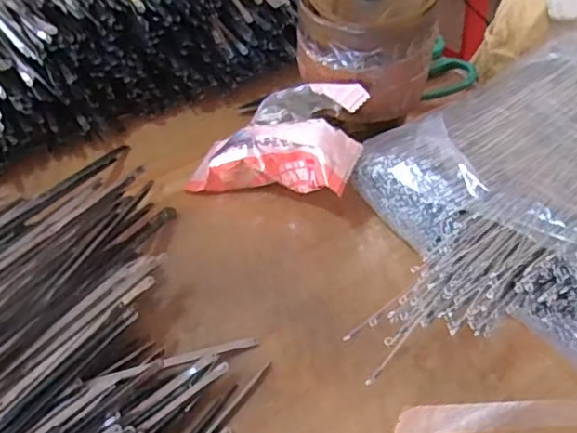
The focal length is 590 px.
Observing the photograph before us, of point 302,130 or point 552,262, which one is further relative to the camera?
point 302,130

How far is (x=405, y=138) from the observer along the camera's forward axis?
345 millimetres

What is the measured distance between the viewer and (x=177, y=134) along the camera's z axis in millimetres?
448

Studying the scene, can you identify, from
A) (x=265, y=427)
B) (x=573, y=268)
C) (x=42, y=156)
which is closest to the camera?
(x=573, y=268)

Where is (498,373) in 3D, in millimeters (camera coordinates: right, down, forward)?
(110, 82, 312)

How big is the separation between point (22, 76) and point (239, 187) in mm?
159

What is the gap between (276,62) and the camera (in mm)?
468

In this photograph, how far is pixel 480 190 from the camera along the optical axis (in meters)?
0.299

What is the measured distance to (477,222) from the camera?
11.73 inches

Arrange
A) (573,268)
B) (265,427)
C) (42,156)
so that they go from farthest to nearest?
(42,156)
(265,427)
(573,268)

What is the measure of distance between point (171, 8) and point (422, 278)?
249 mm

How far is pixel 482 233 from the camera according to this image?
29.4cm

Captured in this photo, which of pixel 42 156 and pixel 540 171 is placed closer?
pixel 540 171

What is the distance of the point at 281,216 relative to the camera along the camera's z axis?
386 millimetres

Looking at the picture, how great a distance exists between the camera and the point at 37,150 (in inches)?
17.22

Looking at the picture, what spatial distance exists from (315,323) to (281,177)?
9.9 cm

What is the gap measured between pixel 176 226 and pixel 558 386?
0.788ft

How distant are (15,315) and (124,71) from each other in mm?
204

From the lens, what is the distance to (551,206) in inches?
11.58

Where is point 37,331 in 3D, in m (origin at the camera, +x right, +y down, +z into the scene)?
(-0.119, 0.054, 0.281)

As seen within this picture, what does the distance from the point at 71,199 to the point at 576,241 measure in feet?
0.901

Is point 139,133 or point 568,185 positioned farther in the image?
point 139,133

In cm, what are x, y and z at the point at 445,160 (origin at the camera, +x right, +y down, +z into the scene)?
(8.3, -3.0, 31.4)
